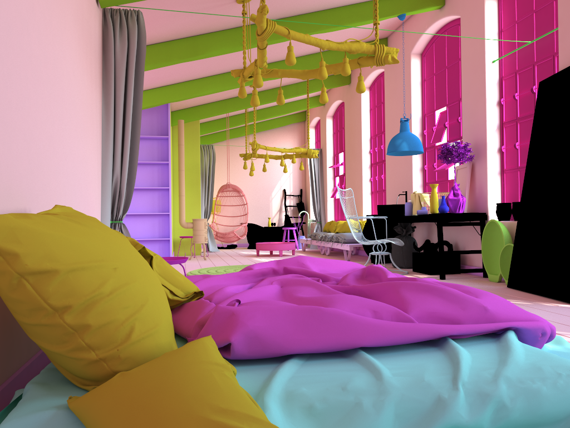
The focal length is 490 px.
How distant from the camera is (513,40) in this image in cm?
604

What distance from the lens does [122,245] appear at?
1.79 metres

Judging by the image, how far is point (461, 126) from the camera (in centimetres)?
717

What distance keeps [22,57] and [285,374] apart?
183cm

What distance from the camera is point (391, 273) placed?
8.03ft

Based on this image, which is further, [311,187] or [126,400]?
[311,187]

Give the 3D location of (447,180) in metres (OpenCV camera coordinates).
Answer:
(2.49, -0.60, 7.57)

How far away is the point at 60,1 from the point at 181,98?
5441 millimetres

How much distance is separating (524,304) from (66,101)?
3900 mm

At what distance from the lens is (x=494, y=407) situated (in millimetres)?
1594

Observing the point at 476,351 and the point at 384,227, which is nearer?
the point at 476,351

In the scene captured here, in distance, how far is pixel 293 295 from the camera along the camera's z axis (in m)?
2.32

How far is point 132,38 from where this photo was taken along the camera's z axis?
15.1 ft

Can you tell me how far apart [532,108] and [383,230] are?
3.22 metres

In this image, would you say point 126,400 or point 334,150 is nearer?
point 126,400

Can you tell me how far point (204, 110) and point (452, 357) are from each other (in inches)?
370

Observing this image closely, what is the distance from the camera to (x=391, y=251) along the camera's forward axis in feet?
27.5

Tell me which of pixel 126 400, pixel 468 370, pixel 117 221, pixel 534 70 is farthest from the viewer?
pixel 534 70

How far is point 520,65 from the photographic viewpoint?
593cm

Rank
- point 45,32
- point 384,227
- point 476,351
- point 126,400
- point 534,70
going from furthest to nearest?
point 384,227
point 534,70
point 45,32
point 476,351
point 126,400

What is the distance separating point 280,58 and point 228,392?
8.01 meters

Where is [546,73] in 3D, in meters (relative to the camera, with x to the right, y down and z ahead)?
(2.91, -1.62, 5.51)

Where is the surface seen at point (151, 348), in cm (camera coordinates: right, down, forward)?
(-42, 40, 155)
